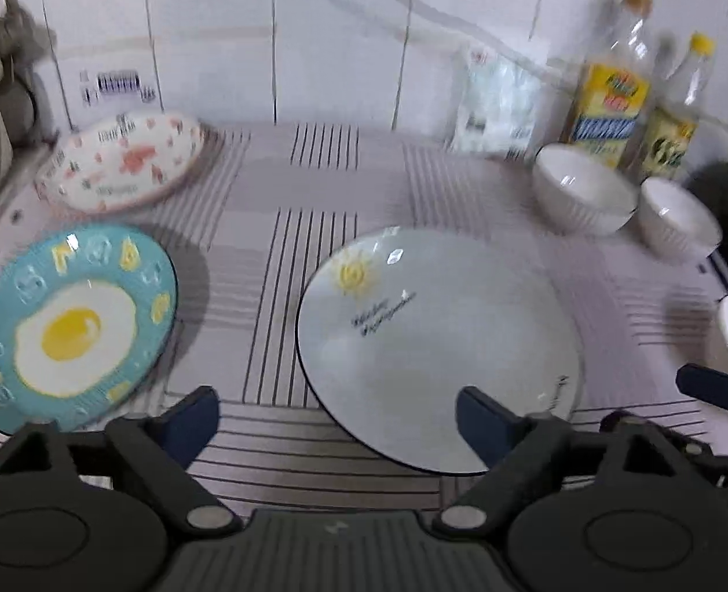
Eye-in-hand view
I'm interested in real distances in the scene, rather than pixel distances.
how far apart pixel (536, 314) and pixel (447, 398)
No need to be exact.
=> 0.12 meters
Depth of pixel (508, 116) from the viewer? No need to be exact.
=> 0.44 meters
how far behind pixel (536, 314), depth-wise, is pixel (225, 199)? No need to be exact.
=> 0.06 meters
